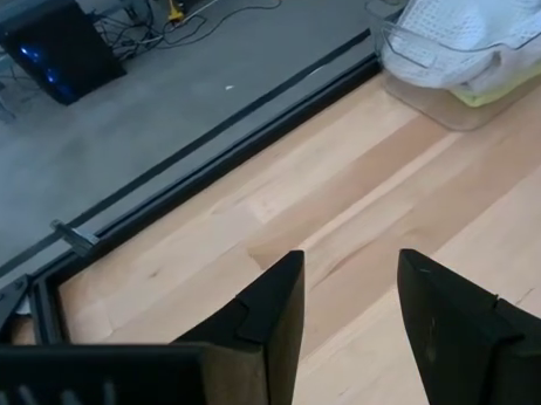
**Question:** what sideways direction should the cloth at (x=470, y=35) move in to be centred in the image horizontally?
**Answer:** left

**Question:** is the cloth at (x=470, y=35) down or up from the lime green towel at (x=473, y=100) in the frame
**Answer:** up

**Question:** To come in line with the gripper, should the lime green towel at (x=473, y=100) be moved right or left in this photo?
**Answer:** left

